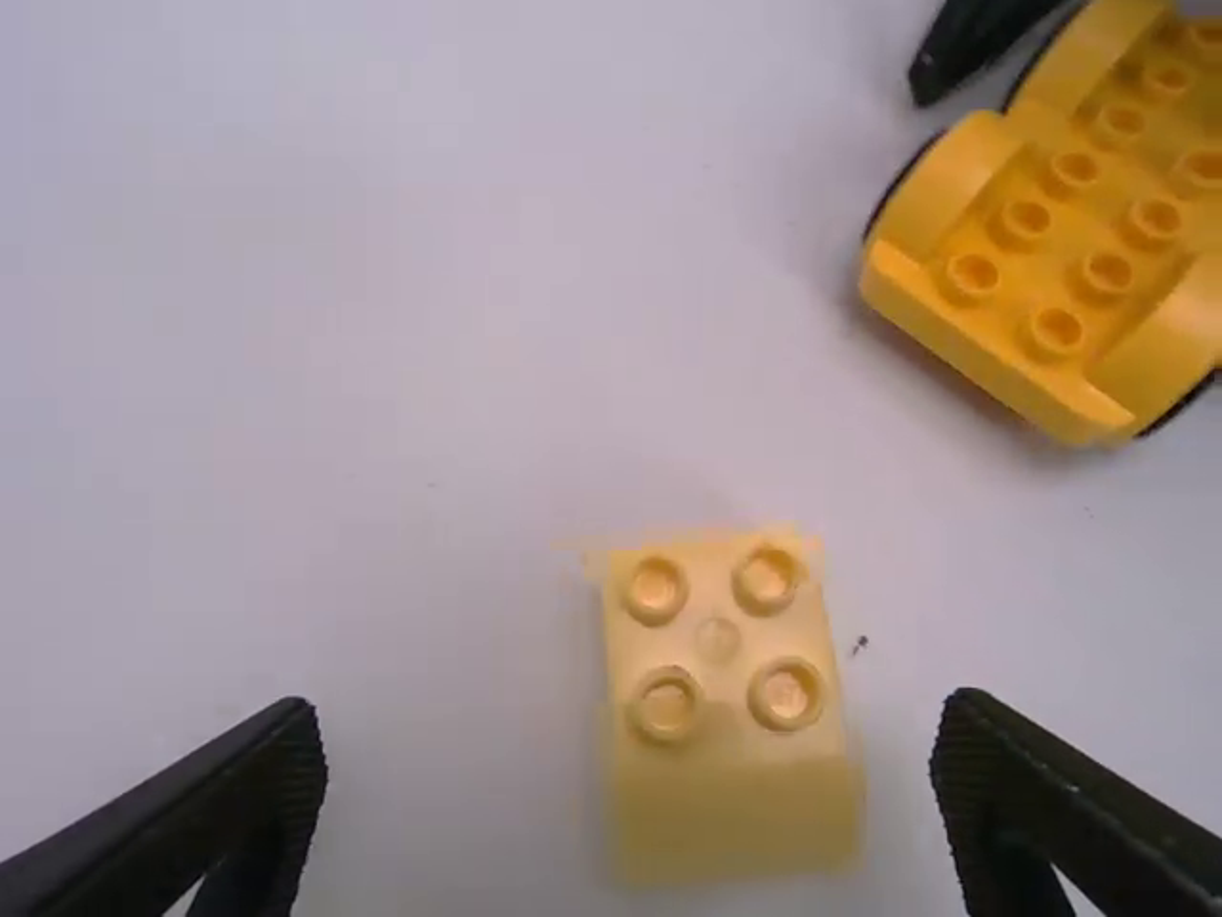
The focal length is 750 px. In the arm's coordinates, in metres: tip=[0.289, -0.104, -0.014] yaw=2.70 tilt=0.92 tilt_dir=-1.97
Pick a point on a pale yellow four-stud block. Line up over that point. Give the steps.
Pale yellow four-stud block: pixel (718, 688)
Going straight down, the gripper lands at: (633, 742)
Error right in the picture ≈ 0.011 m
Error up in the picture ≈ 0.006 m
Picture right, in the arm's axes = (cos(yaw), sin(yaw)) = (cos(2.70), sin(2.70)) = (-0.904, 0.427)
Picture up, in the arm's axes = (-sin(yaw), cos(yaw)) = (-0.427, -0.904)
Move = error right × picture right + error up × picture up = 0.011 × (-0.904, 0.427) + 0.006 × (-0.427, -0.904) = (-0.013, -0.001) m
New position = tip + move = (0.289, -0.104) + (-0.013, -0.001) = (0.276, -0.105) m
Length of the move = √((-0.013)² + (-0.001)²) = 0.013 m
Lined up before moving (within 0.02 m)? 0.013 < 0.02, so yes
